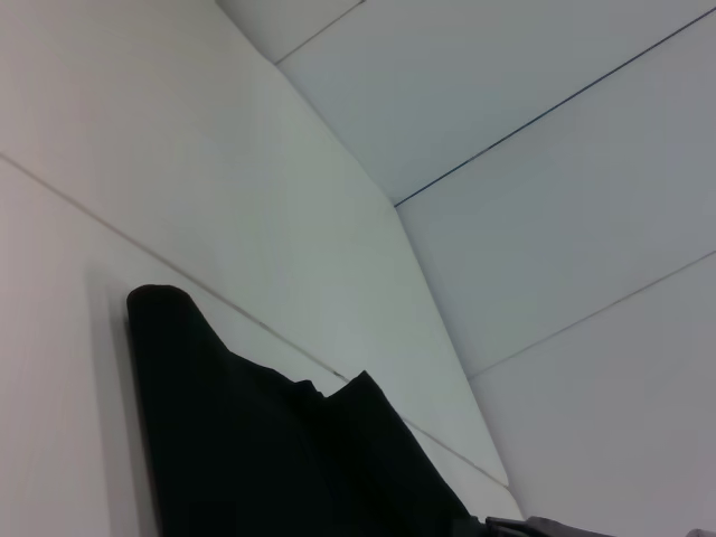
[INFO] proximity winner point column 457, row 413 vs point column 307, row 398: point column 307, row 398
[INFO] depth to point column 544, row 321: 104.4 cm
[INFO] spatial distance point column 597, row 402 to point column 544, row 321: 14.9 cm
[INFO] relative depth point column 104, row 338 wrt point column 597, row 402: -60.5 cm
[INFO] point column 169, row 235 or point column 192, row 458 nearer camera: point column 192, row 458
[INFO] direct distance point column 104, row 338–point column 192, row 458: 7.5 cm
